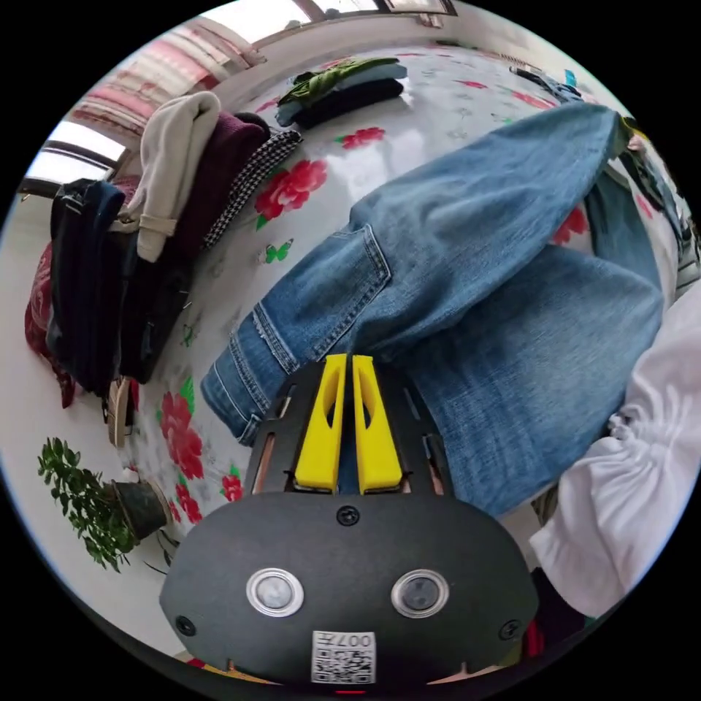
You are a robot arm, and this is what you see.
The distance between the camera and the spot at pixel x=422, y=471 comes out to 6.3 cm.
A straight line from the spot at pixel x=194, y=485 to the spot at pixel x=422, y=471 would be 48.5 cm long.
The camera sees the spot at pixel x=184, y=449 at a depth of 30.6 cm.
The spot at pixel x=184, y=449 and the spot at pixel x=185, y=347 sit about 20.7 cm from each other.
